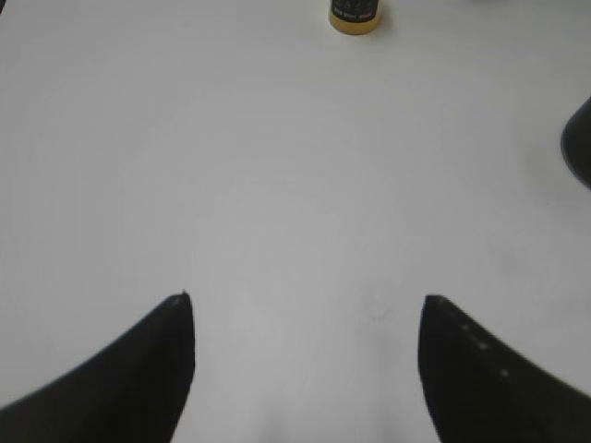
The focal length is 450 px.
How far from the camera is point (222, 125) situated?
0.41m

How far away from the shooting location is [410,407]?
0.29 m

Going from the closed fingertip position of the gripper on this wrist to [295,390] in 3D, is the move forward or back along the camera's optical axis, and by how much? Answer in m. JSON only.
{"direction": "forward", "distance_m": 0.182}

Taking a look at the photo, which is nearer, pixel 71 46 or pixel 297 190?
pixel 297 190

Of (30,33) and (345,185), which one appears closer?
(345,185)

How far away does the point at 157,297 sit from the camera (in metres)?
0.33

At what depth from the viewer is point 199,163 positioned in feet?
1.28

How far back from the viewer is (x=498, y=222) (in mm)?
357

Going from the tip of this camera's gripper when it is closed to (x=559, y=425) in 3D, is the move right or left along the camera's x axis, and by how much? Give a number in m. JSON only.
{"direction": "right", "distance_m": 0.035}

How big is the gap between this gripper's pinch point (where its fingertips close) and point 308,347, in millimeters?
205

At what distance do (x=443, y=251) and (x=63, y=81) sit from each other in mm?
385

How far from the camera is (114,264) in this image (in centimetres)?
34.8

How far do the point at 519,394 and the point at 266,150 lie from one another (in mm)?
339

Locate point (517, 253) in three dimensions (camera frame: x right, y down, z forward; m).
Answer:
(0.165, 0.034, 0.344)

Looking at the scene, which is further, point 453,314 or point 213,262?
point 213,262

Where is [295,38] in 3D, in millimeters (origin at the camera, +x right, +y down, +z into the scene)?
(-3, -174, 465)

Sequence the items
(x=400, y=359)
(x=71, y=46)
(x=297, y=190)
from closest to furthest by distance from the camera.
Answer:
1. (x=400, y=359)
2. (x=297, y=190)
3. (x=71, y=46)

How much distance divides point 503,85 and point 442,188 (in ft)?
0.43

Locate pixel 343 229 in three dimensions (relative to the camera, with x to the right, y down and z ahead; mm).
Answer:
(35, 16, 358)

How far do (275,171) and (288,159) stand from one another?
17 mm

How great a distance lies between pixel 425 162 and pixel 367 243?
0.09 meters

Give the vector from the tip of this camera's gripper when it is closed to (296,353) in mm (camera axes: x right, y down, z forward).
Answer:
(-3, 68, 193)

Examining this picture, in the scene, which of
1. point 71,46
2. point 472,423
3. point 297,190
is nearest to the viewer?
point 472,423

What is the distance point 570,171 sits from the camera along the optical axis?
376mm

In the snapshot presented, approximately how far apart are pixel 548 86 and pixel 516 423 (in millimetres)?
429

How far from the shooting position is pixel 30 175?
15.30 inches

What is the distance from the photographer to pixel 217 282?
33.9 centimetres
